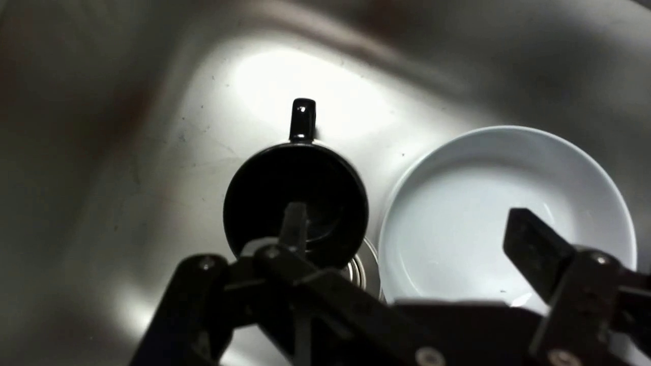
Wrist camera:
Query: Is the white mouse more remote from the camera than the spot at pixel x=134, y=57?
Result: Not found
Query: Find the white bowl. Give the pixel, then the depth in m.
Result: x=447, y=203, 0.325 m
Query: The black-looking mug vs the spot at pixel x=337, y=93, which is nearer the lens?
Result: black-looking mug
